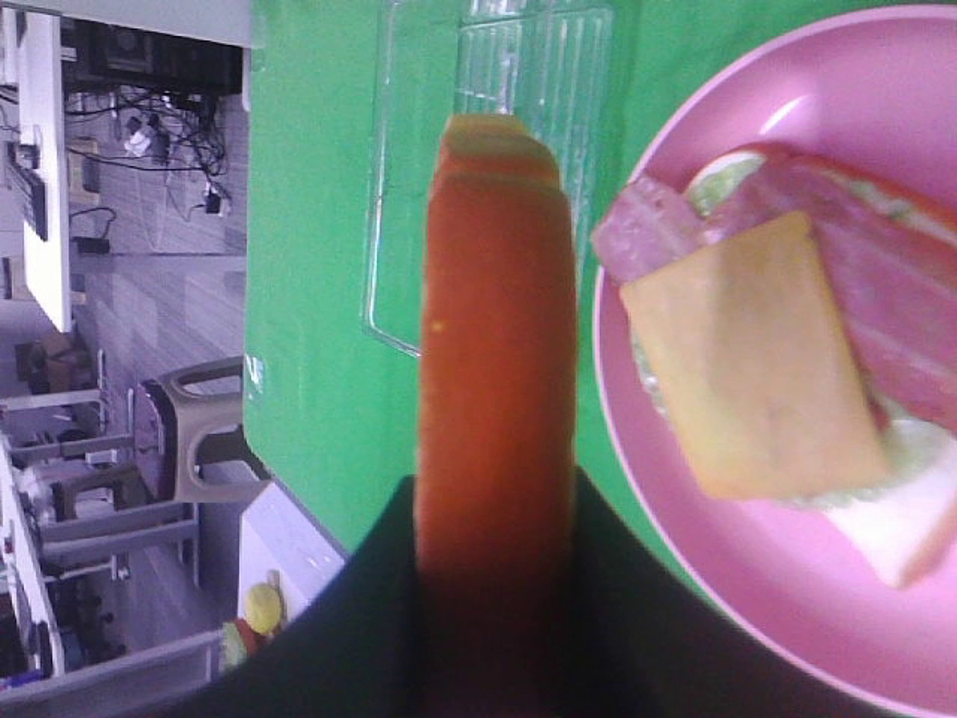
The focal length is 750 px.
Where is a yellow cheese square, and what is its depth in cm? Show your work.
Position in the image: (736, 322)
Edges: (711, 246), (792, 495)
Apparent size = √((792 − 711)² + (495 − 246)²) = 262 px
Real size ≈ 8.7 cm
Distance = focal length × real size / apparent size = 750 × 8.7 / 262 = 24.9 cm
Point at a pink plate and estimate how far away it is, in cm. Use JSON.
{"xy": [856, 89], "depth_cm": 24.5}
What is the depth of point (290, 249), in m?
0.62
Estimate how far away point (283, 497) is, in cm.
141.0
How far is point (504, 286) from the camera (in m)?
0.08
